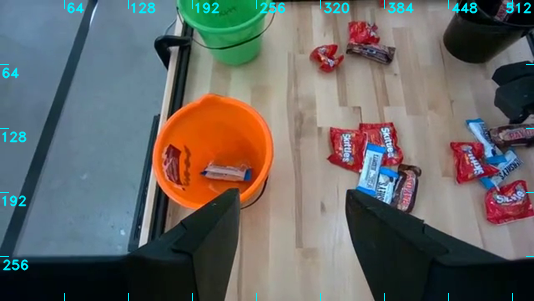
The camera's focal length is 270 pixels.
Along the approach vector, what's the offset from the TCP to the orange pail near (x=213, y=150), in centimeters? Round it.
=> The orange pail near (x=213, y=150) is 37 centimetres ahead.
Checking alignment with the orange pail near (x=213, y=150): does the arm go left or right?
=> Left.
